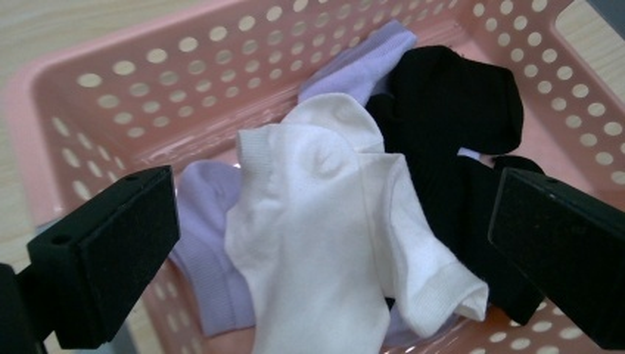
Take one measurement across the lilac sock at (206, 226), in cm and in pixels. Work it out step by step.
Real span ≈ 9.6 cm
Opposite edges: (200, 161), (216, 334)
Span in the image = √((216 − 200)² + (334 − 161)²) = 174 px
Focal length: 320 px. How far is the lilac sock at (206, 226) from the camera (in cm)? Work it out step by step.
Depth = focal length × real span / span in the image = 320 × 9.6 / 174 = 17.7 cm
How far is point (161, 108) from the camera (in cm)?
17.6
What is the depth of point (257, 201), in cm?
17.0
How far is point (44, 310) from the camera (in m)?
0.06
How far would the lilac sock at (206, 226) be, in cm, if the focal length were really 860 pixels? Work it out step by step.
Depth = focal length × real span / span in the image = 860 × 9.6 / 174 = 47.4 cm
